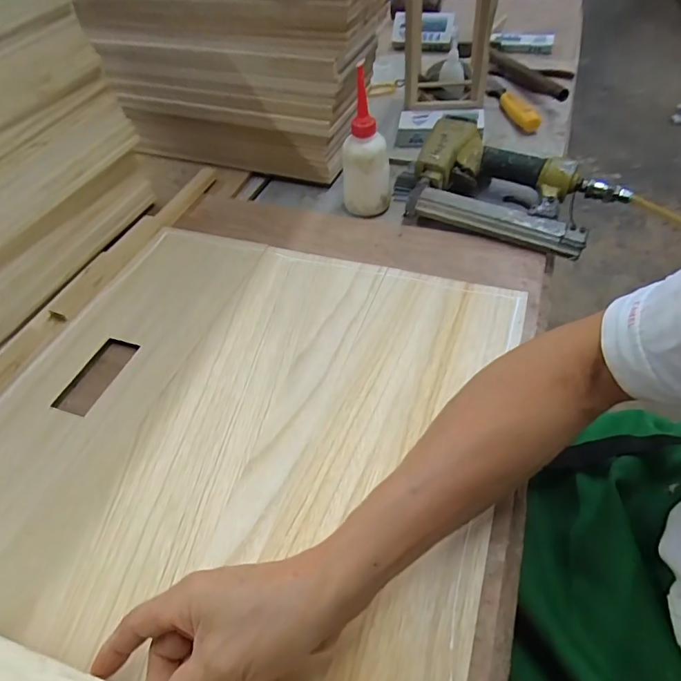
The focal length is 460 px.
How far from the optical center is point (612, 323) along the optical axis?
27.7 cm

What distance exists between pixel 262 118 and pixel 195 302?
29.2 cm

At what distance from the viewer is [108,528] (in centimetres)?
35.4

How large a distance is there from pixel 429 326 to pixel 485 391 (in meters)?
0.17

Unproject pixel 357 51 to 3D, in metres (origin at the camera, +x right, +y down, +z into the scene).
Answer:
(0.022, -0.370, 0.595)

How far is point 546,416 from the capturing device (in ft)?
0.94

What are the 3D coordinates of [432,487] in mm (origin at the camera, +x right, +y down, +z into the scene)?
(54, 86, 272)

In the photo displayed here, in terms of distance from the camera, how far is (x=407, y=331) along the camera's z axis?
466 millimetres

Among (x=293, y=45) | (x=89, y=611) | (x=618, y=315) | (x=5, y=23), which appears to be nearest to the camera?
(x=618, y=315)

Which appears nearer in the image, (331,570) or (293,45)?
(331,570)

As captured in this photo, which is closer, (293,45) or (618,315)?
(618,315)

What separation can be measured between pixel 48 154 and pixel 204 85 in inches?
9.99

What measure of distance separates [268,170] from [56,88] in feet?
0.95

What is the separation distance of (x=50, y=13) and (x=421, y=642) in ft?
2.12

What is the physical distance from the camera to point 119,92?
0.68 meters

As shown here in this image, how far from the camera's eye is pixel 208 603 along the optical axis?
0.24 metres

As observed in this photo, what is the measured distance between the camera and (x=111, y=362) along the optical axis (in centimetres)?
46.9

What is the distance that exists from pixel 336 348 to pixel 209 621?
272 millimetres

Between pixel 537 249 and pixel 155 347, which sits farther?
pixel 537 249

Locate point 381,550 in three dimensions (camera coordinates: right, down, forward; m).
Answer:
(0.023, 0.116, 0.255)

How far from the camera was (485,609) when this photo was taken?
309mm

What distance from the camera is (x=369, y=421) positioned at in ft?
1.31

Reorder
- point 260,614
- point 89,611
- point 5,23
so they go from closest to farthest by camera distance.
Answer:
point 260,614 → point 89,611 → point 5,23
